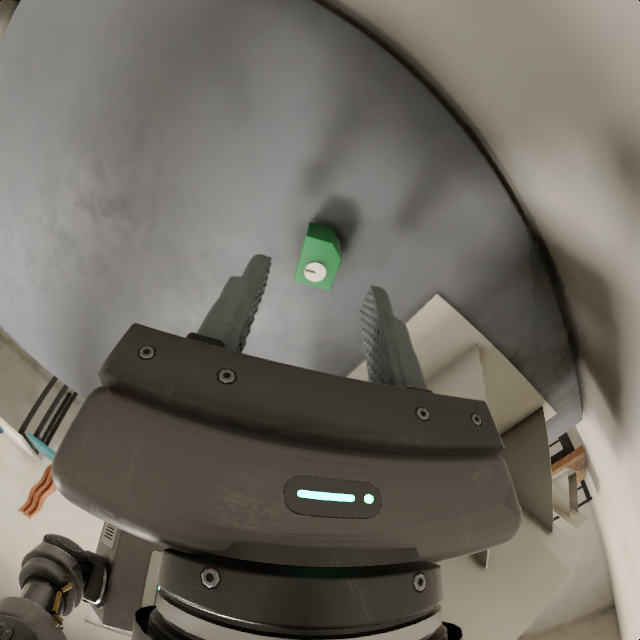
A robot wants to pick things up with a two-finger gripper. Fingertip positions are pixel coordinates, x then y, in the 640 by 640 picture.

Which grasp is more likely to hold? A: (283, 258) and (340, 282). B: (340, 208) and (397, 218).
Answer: A

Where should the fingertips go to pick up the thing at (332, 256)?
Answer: [[287, 240], [351, 260]]

